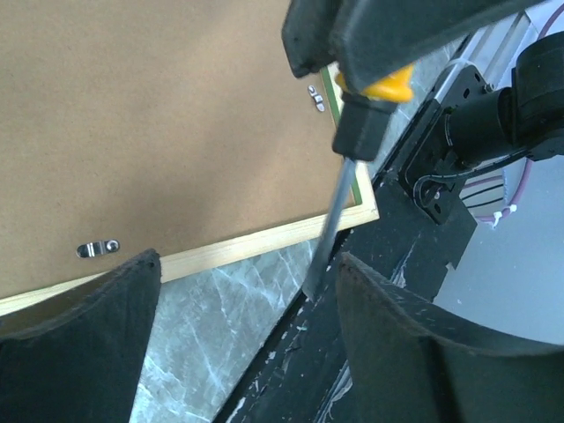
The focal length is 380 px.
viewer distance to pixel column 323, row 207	30cm.
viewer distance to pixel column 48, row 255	20cm.
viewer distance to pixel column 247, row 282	27cm.
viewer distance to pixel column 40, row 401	7cm.
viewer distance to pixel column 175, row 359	24cm.
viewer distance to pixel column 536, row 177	50cm.
